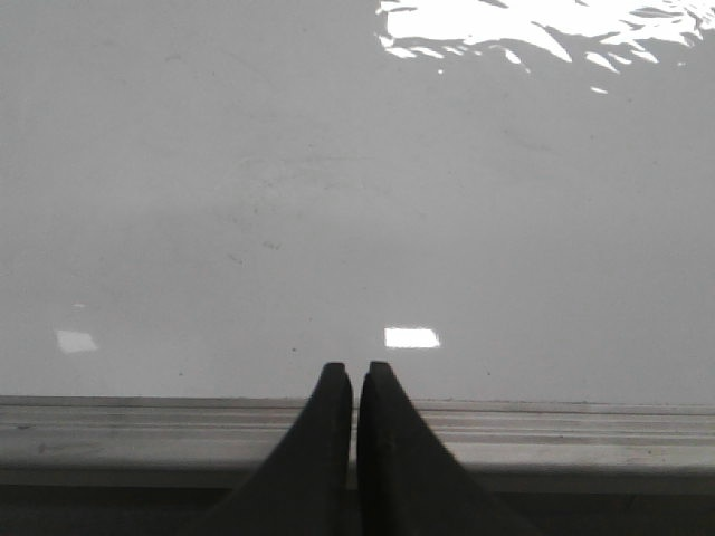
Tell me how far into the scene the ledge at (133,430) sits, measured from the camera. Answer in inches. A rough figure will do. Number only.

7

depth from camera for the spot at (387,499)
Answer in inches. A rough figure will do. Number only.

3

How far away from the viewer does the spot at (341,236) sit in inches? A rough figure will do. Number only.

7

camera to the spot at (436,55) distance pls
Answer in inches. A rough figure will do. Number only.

8

